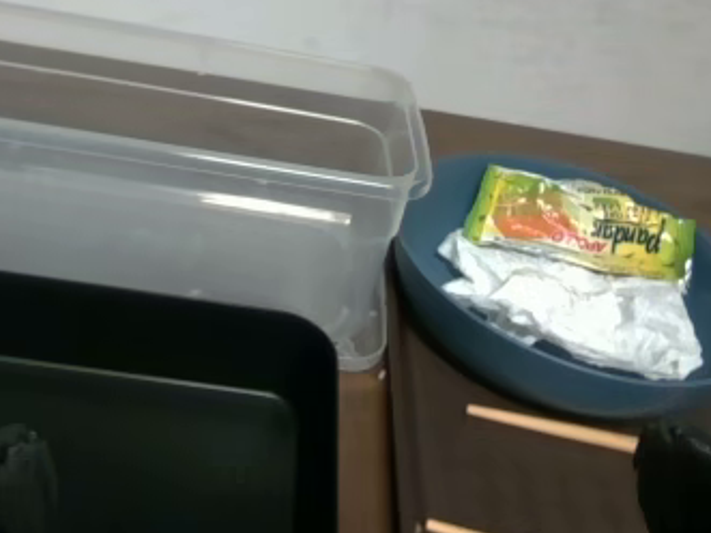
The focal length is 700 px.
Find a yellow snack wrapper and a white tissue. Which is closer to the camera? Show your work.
Yellow snack wrapper: at (572, 220), depth ≈ 44.0 cm
White tissue: at (615, 317), depth ≈ 37.2 cm
Comparison: 37.2 < 44.0
Closer to the camera: white tissue
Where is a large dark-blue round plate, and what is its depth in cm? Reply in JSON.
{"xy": [538, 372], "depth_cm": 31.0}
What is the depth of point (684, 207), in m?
0.565
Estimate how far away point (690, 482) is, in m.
0.083
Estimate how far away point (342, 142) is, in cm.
41.0
